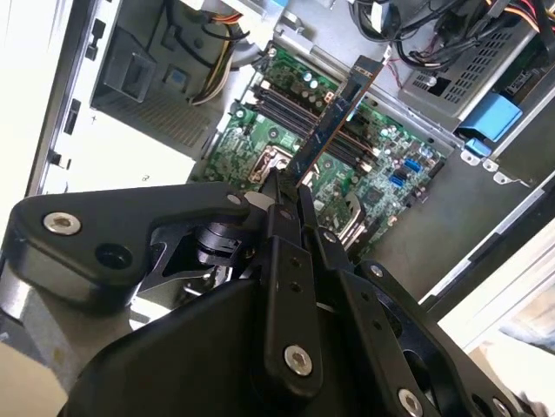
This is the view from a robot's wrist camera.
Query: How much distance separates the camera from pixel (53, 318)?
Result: 61 mm, roughly.
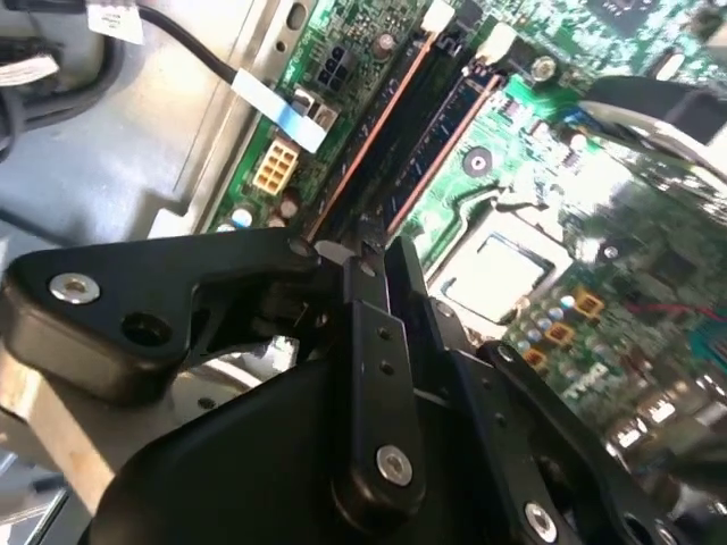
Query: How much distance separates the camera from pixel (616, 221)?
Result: 190 mm, roughly.
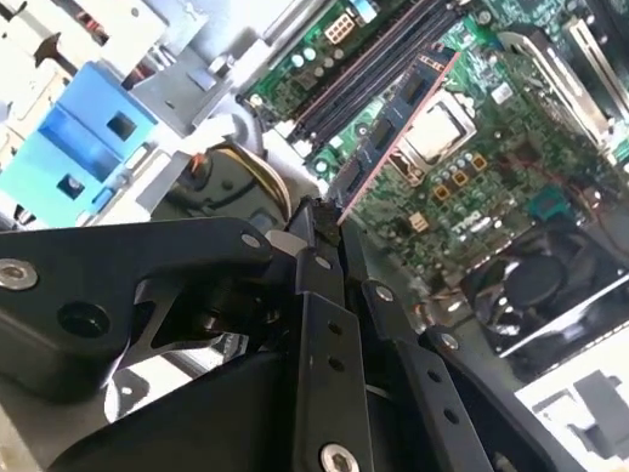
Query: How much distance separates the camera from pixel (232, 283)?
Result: 104 mm, roughly.
